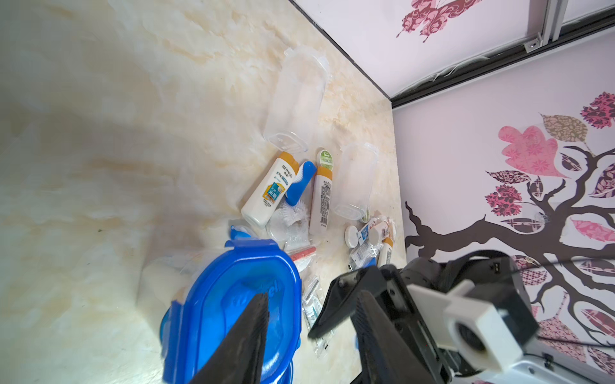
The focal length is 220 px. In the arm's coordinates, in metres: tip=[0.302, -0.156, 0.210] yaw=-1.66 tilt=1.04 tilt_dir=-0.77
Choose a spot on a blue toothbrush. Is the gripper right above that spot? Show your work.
Blue toothbrush: pixel (301, 181)
Where the gripper would land: (244, 289)
Offset right in the picture ≈ 0.179 m
Offset up in the picture ≈ 0.125 m
Picture right, in the arm's axes = (cos(yaw), sin(yaw)) = (cos(-1.66), sin(-1.66)) = (-0.089, -0.996)
Picture up, in the arm's axes = (-sin(yaw), cos(yaw)) = (0.996, -0.089)
Move = offset right × picture right + offset up × picture up = 0.179 × (-0.089, -0.996) + 0.125 × (0.996, -0.089) = (0.109, -0.189) m
Goal = tip + move = (0.302, -0.156) + (0.109, -0.189) = (0.411, -0.345) m
Distance to move = √(0.109² + (-0.189)²) = 0.218 m
Lined up (within 0.02 m)? 0.218 ≥ 0.02, so no
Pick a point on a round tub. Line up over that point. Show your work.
Round tub: pixel (325, 157)
Where the gripper would land: (244, 289)
Offset right in the picture ≈ 0.250 m
Offset up in the picture ≈ 0.189 m
Picture right, in the arm's axes = (cos(yaw), sin(yaw)) = (cos(-1.66), sin(-1.66)) = (-0.089, -0.996)
Picture up, in the arm's axes = (-sin(yaw), cos(yaw)) = (0.996, -0.089)
Move = offset right × picture right + offset up × picture up = 0.250 × (-0.089, -0.996) + 0.189 × (0.996, -0.089) = (0.166, -0.266) m
Goal = tip + move = (0.302, -0.156) + (0.166, -0.266) = (0.468, -0.422) m
Distance to move = √(0.166² + (-0.266)²) = 0.314 m
Lined up already (within 0.02 m)? 0.314 ≥ 0.02, so no
